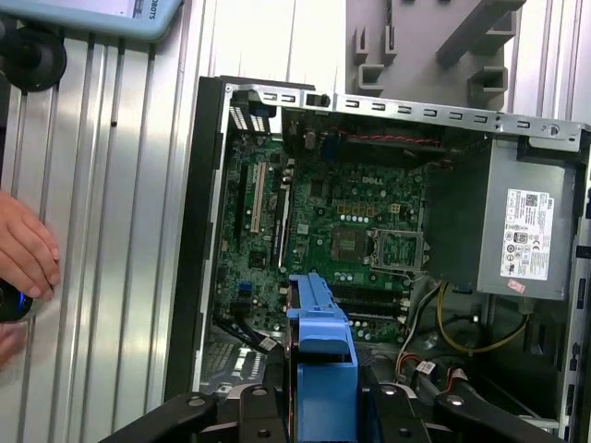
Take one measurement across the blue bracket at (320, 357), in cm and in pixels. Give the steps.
Actual size ≈ 2.0 cm
Endpoints: (300, 359), (355, 355)
Size in the image = √((355 − 300)² + (359 − 355)²) = 55 px
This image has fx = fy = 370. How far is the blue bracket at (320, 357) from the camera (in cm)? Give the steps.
Distance from the camera = focal length × actual size ÷ size in the image = 370 × 2.0 ÷ 55 = 13.5 cm
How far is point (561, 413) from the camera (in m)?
0.313
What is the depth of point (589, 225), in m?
0.312
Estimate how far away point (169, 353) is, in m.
0.300
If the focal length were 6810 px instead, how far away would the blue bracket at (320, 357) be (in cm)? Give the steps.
Distance from the camera = focal length × actual size ÷ size in the image = 6810 × 2.0 ÷ 55 = 247.6 cm
